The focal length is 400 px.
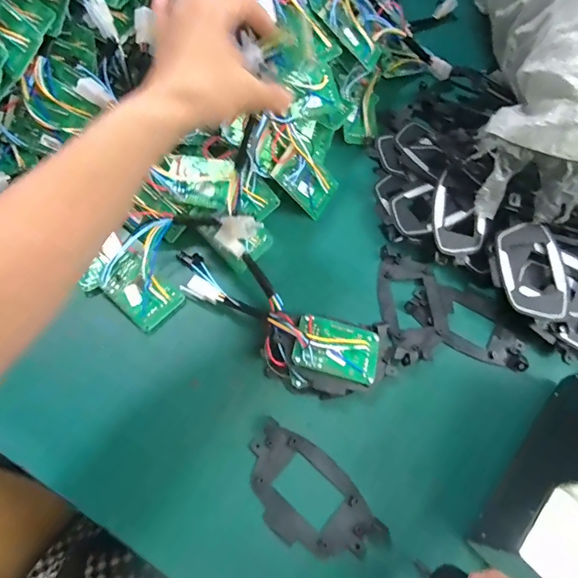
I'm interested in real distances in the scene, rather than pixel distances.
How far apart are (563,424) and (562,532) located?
0.103 meters

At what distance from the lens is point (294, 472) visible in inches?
13.24

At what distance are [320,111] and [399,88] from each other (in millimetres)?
216

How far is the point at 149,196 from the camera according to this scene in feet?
1.301

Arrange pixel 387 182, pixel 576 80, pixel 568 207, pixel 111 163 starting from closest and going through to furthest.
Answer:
pixel 111 163 < pixel 576 80 < pixel 568 207 < pixel 387 182

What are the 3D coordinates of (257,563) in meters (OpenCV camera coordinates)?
(-0.027, 0.235, 0.344)

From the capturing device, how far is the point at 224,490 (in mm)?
363

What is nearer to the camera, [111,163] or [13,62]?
[111,163]

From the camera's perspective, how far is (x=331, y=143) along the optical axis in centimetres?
48.3

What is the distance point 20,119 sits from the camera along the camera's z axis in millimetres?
390

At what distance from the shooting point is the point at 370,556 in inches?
12.88

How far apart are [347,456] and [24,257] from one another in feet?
0.962

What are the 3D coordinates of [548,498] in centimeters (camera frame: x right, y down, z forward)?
(17.3, 13.9, 26.7)

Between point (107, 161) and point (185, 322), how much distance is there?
17.5 cm

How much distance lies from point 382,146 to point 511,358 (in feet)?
0.908

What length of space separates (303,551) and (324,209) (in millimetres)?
332

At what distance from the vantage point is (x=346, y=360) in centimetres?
35.7

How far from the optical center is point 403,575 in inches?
12.20

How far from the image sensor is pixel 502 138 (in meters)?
0.387

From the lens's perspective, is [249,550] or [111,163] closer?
[111,163]

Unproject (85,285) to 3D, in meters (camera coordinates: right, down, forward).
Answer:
(-0.194, -0.003, 0.382)

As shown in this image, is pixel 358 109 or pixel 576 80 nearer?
pixel 576 80

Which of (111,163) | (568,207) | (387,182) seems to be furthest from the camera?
(387,182)
